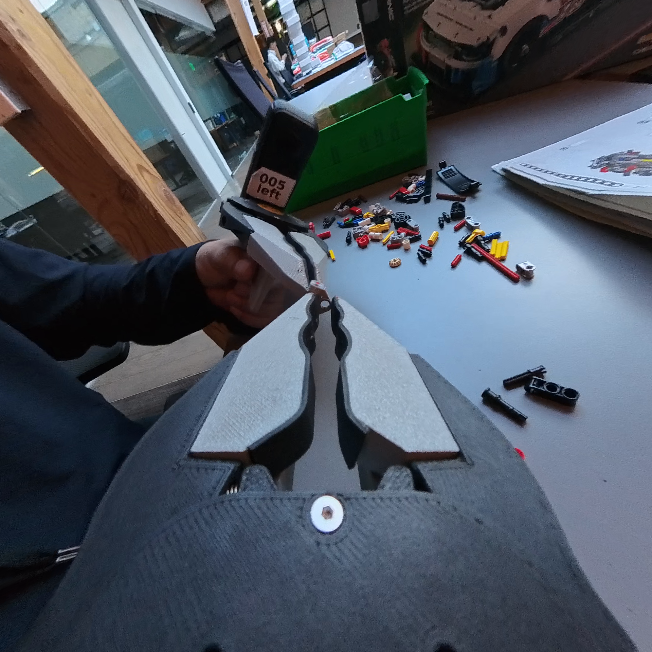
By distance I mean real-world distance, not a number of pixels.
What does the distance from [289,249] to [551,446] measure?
186mm

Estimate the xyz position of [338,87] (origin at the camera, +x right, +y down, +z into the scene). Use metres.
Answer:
(0.024, -0.460, 0.526)

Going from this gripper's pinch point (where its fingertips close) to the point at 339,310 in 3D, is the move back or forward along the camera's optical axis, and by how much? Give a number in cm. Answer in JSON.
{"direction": "back", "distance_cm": 3.2}

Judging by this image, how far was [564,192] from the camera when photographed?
24.3cm

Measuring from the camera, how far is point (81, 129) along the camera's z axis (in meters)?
0.66

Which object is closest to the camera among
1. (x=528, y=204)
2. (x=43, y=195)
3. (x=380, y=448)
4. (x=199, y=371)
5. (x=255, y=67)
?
(x=380, y=448)

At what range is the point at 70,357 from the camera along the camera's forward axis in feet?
1.14

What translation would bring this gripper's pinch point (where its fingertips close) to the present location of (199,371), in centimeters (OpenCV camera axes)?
(-67.6, 25.8, 130.6)

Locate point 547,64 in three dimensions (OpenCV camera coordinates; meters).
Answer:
(0.364, -0.431, 0.450)

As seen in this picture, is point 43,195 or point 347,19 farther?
point 347,19

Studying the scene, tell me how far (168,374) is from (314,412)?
162.3cm

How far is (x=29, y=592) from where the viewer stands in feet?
0.60

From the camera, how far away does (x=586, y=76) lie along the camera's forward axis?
0.44m

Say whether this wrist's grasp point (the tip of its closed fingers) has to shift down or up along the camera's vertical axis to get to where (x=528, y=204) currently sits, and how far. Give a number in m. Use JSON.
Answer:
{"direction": "up", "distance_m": 0.110}

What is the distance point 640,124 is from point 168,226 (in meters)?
0.99

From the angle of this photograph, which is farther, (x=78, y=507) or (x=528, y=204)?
(x=528, y=204)

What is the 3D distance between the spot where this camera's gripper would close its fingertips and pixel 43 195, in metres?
3.99

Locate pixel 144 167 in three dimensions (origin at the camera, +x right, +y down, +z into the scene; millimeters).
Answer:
(-544, -475, 819)

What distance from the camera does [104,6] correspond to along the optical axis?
314.9 centimetres

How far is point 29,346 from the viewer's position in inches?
10.27

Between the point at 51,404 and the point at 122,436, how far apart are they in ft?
0.24

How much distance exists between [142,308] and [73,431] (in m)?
0.13

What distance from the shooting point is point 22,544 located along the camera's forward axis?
7.45 inches

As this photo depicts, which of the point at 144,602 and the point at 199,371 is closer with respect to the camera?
the point at 144,602

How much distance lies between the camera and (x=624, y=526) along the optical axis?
11.5cm

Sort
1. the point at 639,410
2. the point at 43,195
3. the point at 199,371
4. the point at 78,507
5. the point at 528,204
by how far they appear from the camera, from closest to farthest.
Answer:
the point at 639,410
the point at 78,507
the point at 528,204
the point at 199,371
the point at 43,195

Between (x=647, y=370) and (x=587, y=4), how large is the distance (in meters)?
0.58
